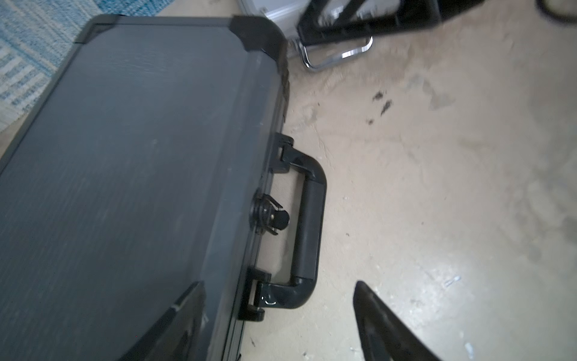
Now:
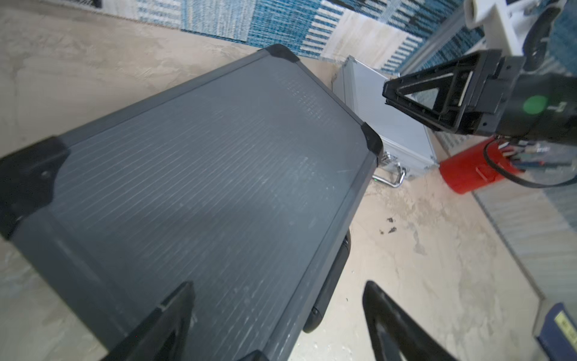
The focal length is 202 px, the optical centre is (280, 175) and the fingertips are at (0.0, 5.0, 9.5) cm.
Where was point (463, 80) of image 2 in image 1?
out of view
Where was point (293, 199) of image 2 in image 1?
[147, 216]
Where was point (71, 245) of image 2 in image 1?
out of view
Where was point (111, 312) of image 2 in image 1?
out of view
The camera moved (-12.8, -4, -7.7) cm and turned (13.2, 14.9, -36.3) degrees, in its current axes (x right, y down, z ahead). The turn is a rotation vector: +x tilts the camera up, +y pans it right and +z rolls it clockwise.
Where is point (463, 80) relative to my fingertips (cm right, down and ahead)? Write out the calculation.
Match in image 1: out of view, so can't triangulate
Depth by eye ~ 18.9 cm
Right of the camera ~ 17.2 cm
Down from the camera ~ -8.4 cm
From the fingertips = (right, down, depth) - fingertips = (17.2, -8.4, 18.9) - (0.0, 5.0, 9.5) = (17.2, -13.4, 9.4) cm
Between the fingers? no
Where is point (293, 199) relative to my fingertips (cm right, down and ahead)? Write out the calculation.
Match in image 1: (147, 216)
Lens distortion: small
With the camera's turn undone = (147, 216) rotated by (-13.2, -14.9, 36.3) degrees = (37, 146)
Disparity in x = 37 - 293 = -256 px
Pixels from centre = 37 - 280 = -243 px
Depth = (focal length * move right - pixels from centre * move ahead) / disparity = (202 * (-12.8) - (-243) * (-7.7)) / (-256) = (-2585.6 - 1871.1) / (-256) = -4456.7 / (-256) = 17.4 cm
Right of the camera ~ 1.1 cm
Down from the camera ~ 1.9 cm
From the fingertips = (right, down, depth) - fingertips = (1.1, 1.9, 17.4) - (0.0, 5.0, 9.5) = (1.1, -3.1, 7.9) cm
Between the fingers? no
